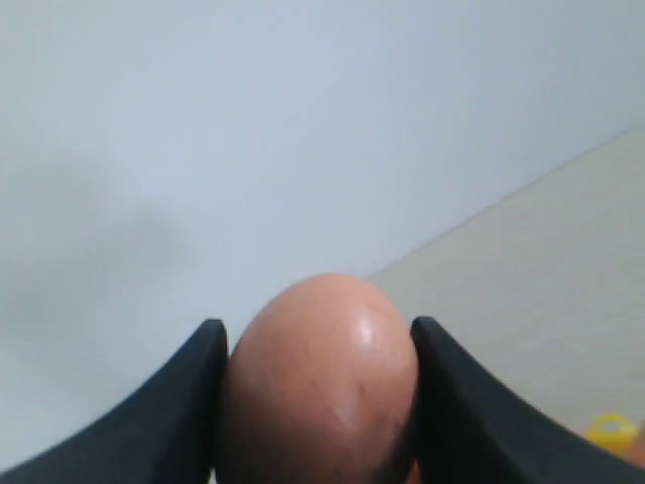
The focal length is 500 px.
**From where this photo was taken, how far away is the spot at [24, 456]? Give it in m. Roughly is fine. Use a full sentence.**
The spot at [24, 456] lies at roughly 0.57 m from the camera.

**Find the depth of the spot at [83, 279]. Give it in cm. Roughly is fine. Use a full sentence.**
From where the picture was taken, the spot at [83, 279] is about 49 cm away.

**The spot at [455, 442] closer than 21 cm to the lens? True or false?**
True.

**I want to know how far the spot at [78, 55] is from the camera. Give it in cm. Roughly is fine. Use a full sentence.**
The spot at [78, 55] is at a depth of 40 cm.

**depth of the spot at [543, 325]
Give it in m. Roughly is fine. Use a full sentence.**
The spot at [543, 325] is at a depth of 0.38 m.

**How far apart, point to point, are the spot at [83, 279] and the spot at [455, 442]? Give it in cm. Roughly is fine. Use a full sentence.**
The Euclidean distance from the spot at [83, 279] to the spot at [455, 442] measures 48 cm.

